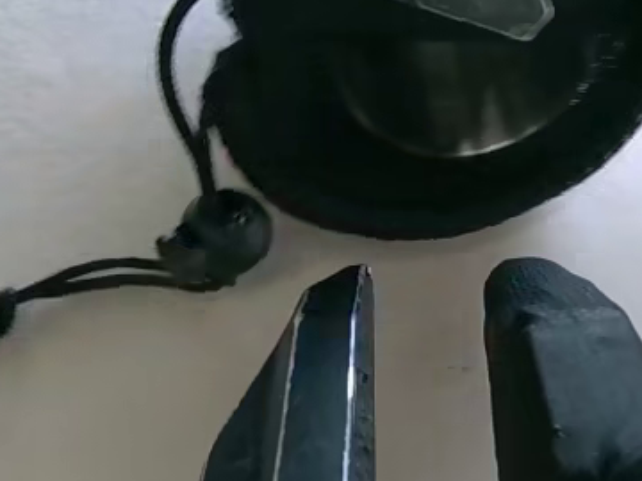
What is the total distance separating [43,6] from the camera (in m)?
0.210

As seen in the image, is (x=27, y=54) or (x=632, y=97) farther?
(x=27, y=54)

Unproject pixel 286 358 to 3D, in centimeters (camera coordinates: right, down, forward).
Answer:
(-0.3, 1.2, 7.2)

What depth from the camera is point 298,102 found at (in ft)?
0.457

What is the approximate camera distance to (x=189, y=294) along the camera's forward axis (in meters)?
0.144

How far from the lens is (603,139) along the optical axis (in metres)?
0.130

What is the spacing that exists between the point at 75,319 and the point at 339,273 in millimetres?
74

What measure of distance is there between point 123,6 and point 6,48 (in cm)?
3.5

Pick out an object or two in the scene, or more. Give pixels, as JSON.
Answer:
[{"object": "metal cup", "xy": [455, 98]}, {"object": "black drawstring pouch", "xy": [589, 48]}]

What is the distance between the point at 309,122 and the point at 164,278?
4.3 cm

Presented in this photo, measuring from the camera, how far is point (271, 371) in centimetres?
7.1

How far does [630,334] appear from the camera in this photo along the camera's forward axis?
66mm

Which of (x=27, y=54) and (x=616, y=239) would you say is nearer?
(x=616, y=239)

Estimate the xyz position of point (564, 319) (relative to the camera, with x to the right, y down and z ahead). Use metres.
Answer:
(0.024, 0.008, 0.068)

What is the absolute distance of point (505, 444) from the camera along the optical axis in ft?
0.239

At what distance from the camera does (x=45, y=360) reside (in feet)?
0.449
